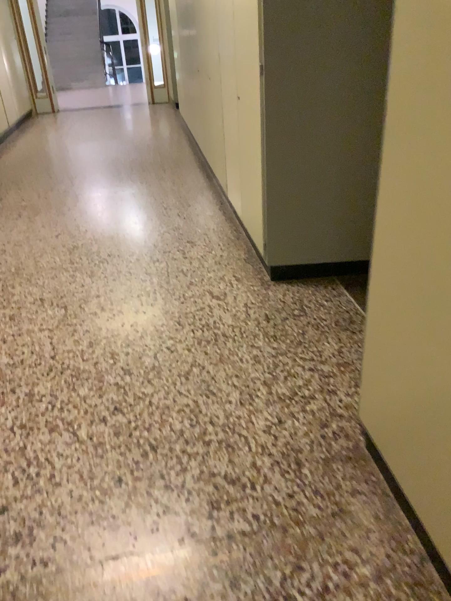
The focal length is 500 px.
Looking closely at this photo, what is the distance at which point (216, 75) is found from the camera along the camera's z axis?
3.91 m

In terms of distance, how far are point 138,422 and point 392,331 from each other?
108 cm

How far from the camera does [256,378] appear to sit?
2174mm

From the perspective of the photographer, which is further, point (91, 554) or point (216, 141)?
point (216, 141)

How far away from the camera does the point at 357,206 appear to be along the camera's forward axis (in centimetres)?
277

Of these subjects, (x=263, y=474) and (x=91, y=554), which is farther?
(x=263, y=474)

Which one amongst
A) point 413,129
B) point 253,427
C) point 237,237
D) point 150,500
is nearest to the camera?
point 413,129

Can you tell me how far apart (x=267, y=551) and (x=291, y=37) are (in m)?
2.17

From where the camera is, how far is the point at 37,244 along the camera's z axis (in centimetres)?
368

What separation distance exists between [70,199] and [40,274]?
1.55 metres

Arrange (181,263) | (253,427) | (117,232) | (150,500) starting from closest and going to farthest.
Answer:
(150,500) → (253,427) → (181,263) → (117,232)

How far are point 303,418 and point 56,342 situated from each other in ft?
4.28

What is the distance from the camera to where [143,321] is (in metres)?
2.63

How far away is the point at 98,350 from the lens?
243cm

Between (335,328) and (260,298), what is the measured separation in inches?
19.4

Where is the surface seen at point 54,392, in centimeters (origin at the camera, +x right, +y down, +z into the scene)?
(-74, 43, 218)

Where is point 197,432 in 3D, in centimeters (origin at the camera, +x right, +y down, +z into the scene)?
(-10, 53, 191)

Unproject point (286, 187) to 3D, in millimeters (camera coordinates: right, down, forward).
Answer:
(334, -572, 2693)

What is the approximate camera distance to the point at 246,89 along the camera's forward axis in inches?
111

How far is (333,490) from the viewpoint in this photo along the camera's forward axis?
5.36 ft

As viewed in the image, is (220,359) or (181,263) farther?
(181,263)

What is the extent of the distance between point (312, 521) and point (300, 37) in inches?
82.0

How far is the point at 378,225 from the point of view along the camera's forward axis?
1.37 m
